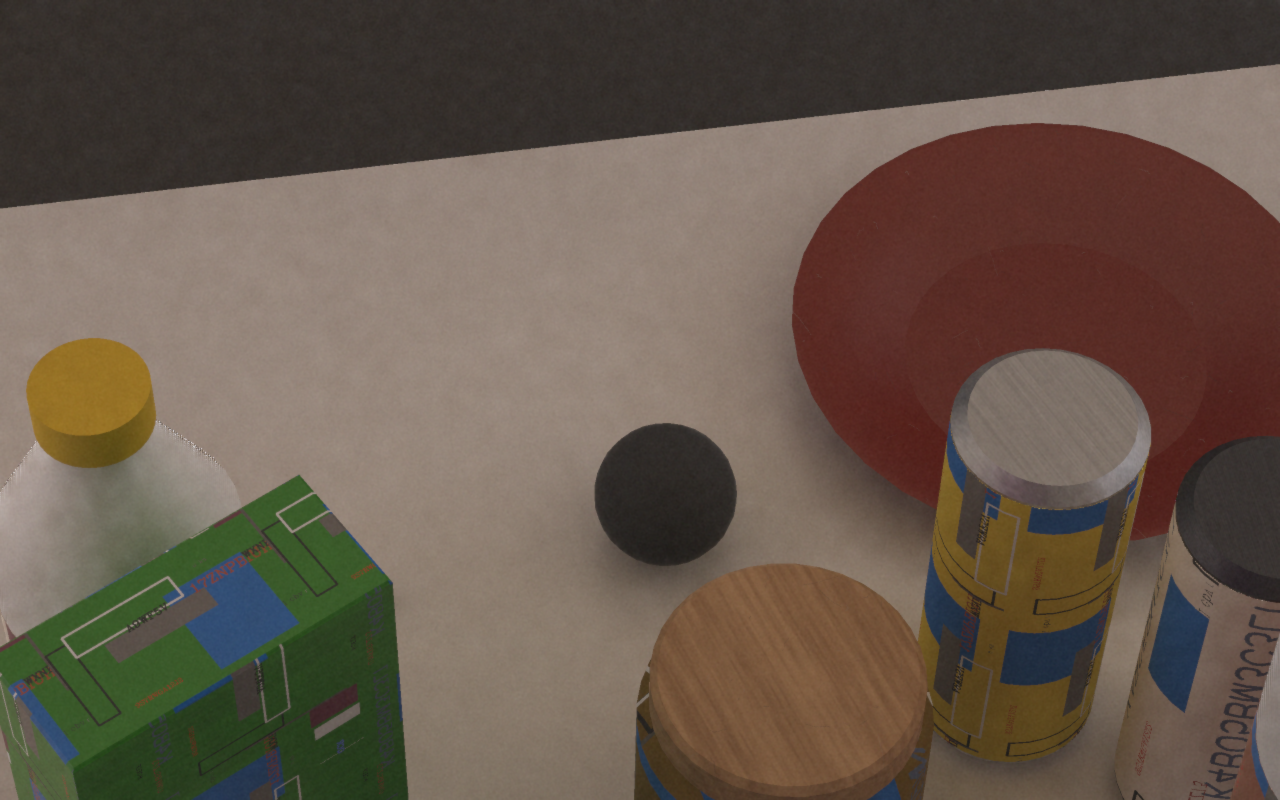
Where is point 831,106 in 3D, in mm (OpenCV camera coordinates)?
(94, -145, 1663)

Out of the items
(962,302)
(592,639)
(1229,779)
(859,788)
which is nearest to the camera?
(859,788)

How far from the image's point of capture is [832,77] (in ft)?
5.402

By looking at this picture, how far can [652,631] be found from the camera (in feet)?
3.304

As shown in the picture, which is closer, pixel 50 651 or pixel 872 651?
pixel 50 651

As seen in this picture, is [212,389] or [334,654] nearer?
[334,654]

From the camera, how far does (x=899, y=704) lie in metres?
0.881

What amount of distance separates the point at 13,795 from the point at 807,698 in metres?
0.243

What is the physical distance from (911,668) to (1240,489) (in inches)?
3.84

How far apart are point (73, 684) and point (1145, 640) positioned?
0.304 metres

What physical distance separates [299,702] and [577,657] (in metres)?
0.202

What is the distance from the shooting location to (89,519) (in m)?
0.828

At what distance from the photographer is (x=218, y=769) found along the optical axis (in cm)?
80.6

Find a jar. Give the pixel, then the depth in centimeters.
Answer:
[784,694], 88.2 centimeters

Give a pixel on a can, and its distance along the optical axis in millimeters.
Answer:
[1029, 550], 893 millimeters

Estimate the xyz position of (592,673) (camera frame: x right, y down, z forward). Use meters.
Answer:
(-0.014, 0.081, 0.998)

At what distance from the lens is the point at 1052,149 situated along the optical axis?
1104 mm

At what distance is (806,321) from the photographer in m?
1.055

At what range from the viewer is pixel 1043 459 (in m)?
0.881
